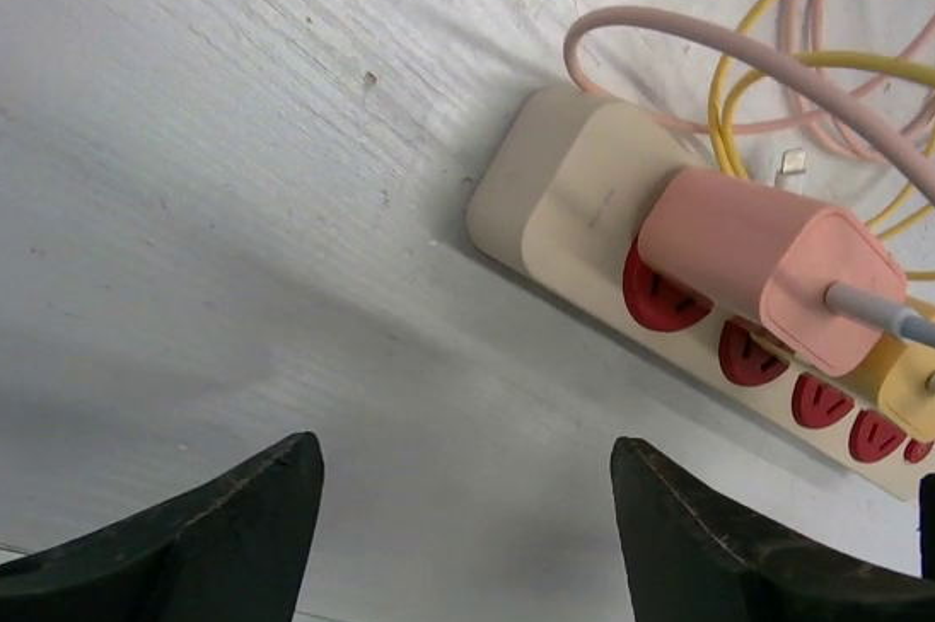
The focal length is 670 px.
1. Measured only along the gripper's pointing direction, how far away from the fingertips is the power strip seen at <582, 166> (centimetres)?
Counting only the direction the gripper points, the power strip seen at <582, 166> is ahead of the jaw tips by 5.0 cm.
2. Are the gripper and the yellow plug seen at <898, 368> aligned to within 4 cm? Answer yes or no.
No.
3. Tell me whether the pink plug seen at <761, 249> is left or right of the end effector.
In the photo, the pink plug seen at <761, 249> is found to the right of the gripper.
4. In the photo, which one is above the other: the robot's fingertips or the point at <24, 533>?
The robot's fingertips appear above the point at <24, 533> in the photo.
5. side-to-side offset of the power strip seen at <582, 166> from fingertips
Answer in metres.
To line the gripper up with the power strip seen at <582, 166>, it needs to move 0.026 m to the right.
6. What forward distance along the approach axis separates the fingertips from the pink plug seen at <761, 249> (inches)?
The forward offset of the pink plug seen at <761, 249> from the gripper's fingertips along the gripper's pointing direction is 0.9 in.
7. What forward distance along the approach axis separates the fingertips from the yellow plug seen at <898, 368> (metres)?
To be level with the yellow plug seen at <898, 368>, the gripper must still advance 0.016 m.
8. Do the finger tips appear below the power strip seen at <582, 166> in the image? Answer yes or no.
Yes.
